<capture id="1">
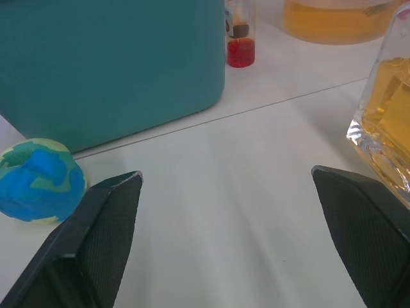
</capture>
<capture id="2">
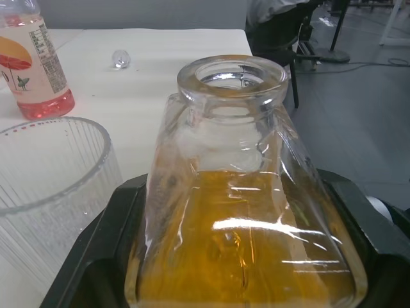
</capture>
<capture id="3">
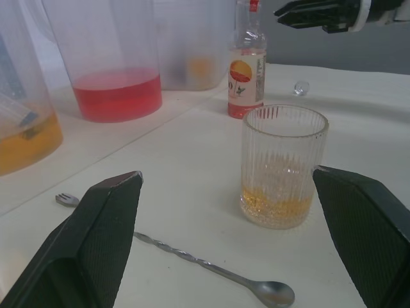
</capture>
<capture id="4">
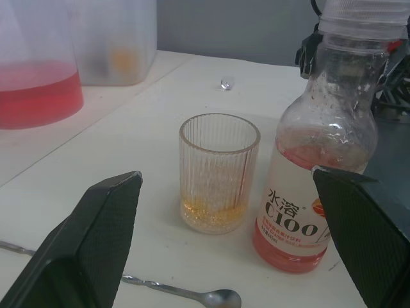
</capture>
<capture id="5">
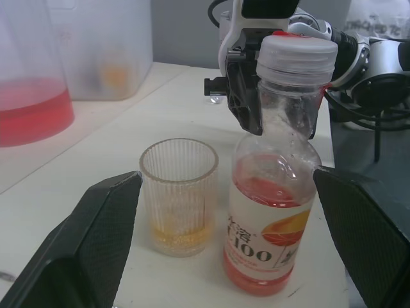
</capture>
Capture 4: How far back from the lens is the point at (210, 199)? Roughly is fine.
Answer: 9 in
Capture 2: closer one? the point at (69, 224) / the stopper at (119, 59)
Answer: The point at (69, 224)
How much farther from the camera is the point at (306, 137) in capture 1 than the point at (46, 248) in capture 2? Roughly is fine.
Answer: 5 in
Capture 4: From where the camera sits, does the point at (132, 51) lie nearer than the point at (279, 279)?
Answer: No
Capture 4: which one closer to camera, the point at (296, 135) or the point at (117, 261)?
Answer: The point at (117, 261)
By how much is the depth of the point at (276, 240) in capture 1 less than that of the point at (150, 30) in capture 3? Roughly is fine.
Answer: 10 in
